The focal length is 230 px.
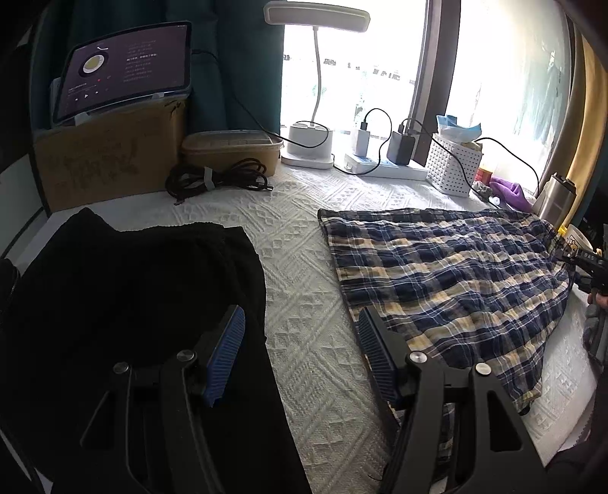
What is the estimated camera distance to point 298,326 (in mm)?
158

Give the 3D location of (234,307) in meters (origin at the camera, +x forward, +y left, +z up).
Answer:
(0.109, 0.034, -0.027)

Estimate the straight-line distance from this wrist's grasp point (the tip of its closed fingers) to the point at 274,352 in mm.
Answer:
37

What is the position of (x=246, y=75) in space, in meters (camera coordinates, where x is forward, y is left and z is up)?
(0.290, 0.092, 0.283)

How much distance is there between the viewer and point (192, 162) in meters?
0.275

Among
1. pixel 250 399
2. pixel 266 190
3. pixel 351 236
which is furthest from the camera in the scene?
pixel 266 190

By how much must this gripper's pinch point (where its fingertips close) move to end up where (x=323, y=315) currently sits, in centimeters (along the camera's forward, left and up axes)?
(3.7, -1.4, -1.2)

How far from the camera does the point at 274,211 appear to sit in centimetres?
26.5

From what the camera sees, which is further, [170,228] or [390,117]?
[390,117]

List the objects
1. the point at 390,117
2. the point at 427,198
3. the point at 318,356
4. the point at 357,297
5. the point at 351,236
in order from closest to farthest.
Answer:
the point at 318,356, the point at 357,297, the point at 351,236, the point at 427,198, the point at 390,117

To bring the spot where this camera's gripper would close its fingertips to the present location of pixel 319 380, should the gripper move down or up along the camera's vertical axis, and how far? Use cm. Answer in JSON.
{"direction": "down", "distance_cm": 4.4}

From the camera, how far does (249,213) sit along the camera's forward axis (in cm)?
25.5

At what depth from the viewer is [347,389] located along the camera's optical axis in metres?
0.125

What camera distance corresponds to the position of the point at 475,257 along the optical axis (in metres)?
0.206

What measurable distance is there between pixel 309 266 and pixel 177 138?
0.245 metres

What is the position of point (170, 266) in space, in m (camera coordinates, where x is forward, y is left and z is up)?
(0.159, 0.102, -0.011)

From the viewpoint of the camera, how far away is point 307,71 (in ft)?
1.230

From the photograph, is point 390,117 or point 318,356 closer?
point 318,356

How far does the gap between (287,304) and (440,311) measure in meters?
0.120

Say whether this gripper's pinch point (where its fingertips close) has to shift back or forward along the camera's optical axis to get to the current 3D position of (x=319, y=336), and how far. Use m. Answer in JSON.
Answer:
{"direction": "forward", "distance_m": 0.022}

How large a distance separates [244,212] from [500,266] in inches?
12.36

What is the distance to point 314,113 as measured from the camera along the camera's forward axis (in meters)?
0.389

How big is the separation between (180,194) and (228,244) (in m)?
0.133

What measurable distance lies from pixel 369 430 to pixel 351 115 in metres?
0.538

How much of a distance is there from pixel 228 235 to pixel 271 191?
118 mm

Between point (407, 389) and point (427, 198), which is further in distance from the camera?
point (427, 198)

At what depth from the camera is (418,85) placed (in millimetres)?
389
